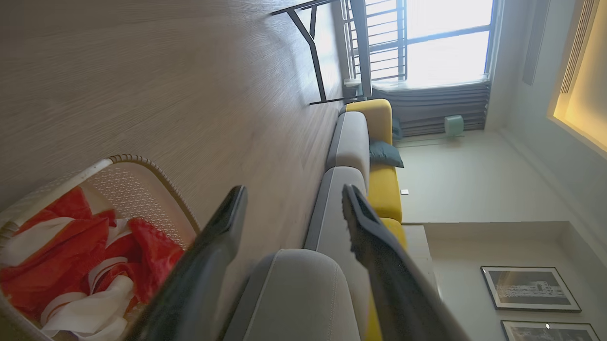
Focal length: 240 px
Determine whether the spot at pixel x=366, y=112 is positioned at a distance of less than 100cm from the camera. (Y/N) N
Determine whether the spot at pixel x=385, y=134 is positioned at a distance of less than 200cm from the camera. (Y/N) N
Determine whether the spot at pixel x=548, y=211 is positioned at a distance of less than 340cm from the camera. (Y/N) Y
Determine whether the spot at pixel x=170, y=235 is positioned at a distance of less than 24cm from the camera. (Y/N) N
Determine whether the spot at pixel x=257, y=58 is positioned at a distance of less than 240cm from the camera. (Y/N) Y
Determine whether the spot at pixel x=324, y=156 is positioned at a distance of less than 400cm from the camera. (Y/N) Y
